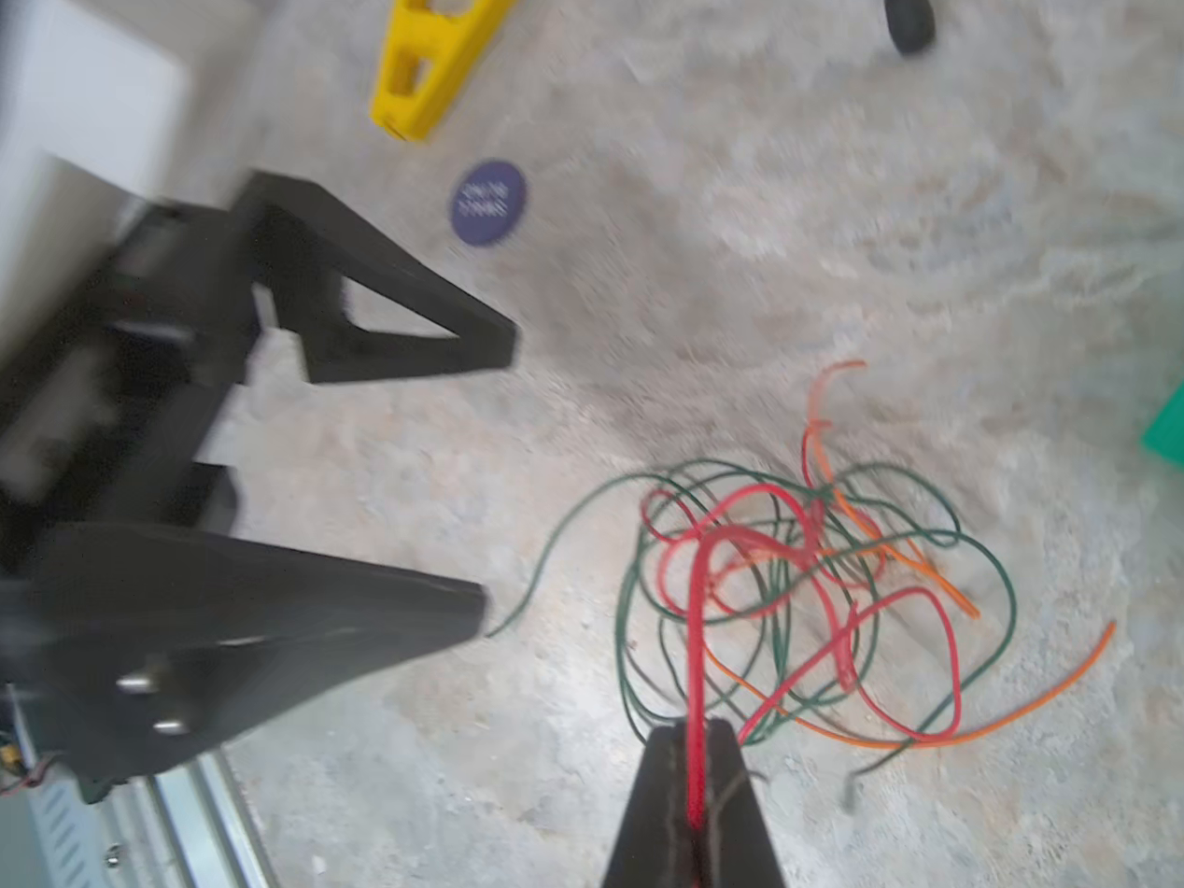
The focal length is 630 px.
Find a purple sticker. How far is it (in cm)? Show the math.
Pixel: (486, 199)
Opposite edges: (457, 235), (520, 171)
Apparent size = √((520 − 457)² + (235 − 171)²) = 90 px
Physical size ≈ 5.1 cm
Distance = focal length × physical size ÷ apparent size = 630 × 5.1 ÷ 90 = 35.7 cm
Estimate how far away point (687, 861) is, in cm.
6.6
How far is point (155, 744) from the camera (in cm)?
14.4
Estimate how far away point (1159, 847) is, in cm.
20.4
